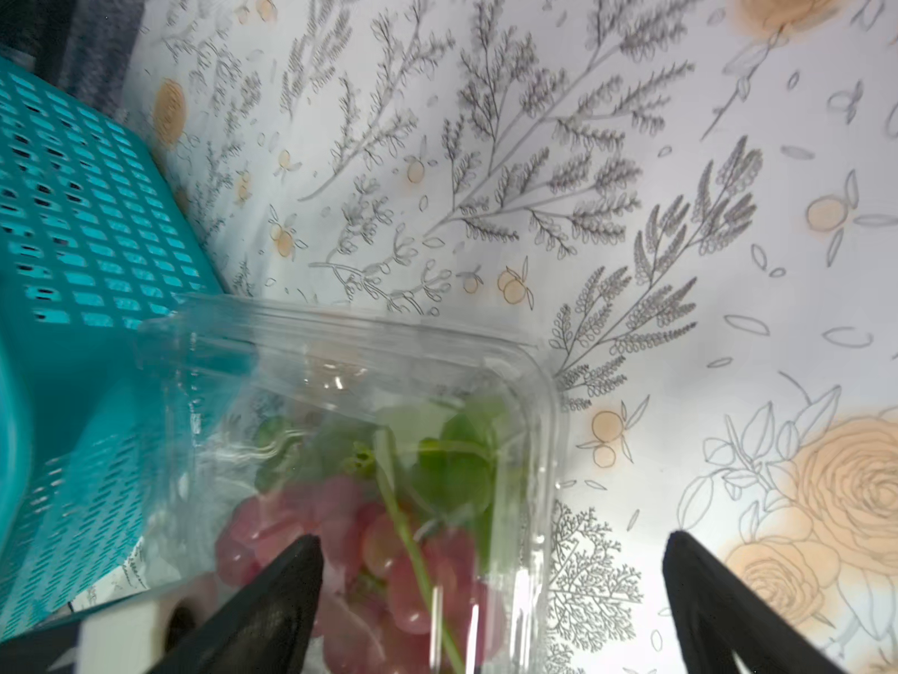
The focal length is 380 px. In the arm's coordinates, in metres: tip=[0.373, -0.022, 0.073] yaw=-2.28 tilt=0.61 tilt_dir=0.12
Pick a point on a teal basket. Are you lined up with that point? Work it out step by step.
Teal basket: pixel (61, 233)
Going straight down, the gripper lands at: (561, 467)
Error right in the image ≈ -0.207 m
Error up in the image ≈ 0.087 m
Image right, in the arm's axes = (cos(yaw), sin(yaw)) = (cos(-2.28), sin(-2.28)) = (-0.651, -0.759)
Image up, in the arm's axes = (-sin(yaw), cos(yaw)) = (0.759, -0.651)
Move = error right × image right + error up × image up = -0.207 × (-0.651, -0.759) + 0.087 × (0.759, -0.651) = (0.201, 0.100) m
Target = tip + move = (0.373, -0.022) + (0.201, 0.100) = (0.574, 0.078) m
Length of the move = √(0.201² + 0.100²) = 0.225 m
Lined up (within 0.02 m)? 0.225 ≥ 0.02, so no
